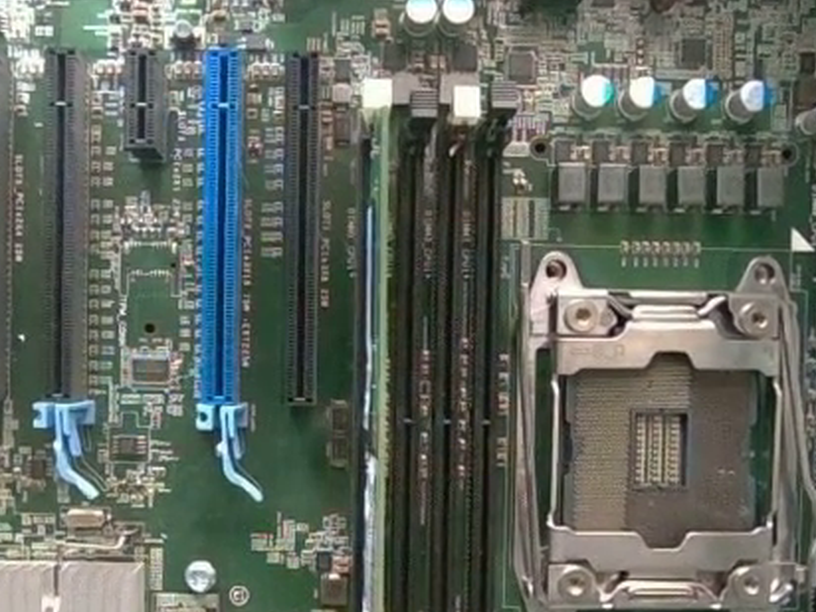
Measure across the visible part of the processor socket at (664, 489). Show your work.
Actual size ≈ 8.4 cm
Edges: (662, 609), (668, 292)
Size in the image = √((668 - 662)² + (609 - 292)²) = 317 px
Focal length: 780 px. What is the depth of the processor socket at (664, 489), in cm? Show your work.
Depth = focal length · actual size / size in the image = 780 · 8.4 / 317 = 20.7 cm
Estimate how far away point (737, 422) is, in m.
0.207
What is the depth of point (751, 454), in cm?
20.8
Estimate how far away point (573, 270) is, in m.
0.208
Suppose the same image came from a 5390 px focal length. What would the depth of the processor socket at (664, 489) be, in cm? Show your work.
Depth = focal length · actual size / size in the image = 5390 · 8.4 / 317 = 142.8 cm
